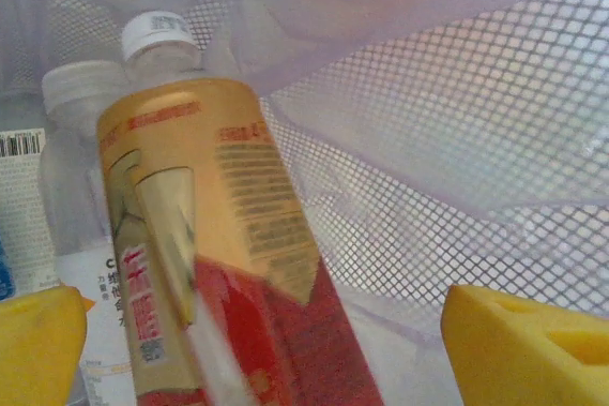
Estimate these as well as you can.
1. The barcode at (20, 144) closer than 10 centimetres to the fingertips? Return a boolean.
false
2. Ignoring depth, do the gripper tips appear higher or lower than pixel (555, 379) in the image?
higher
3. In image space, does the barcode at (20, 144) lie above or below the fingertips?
above
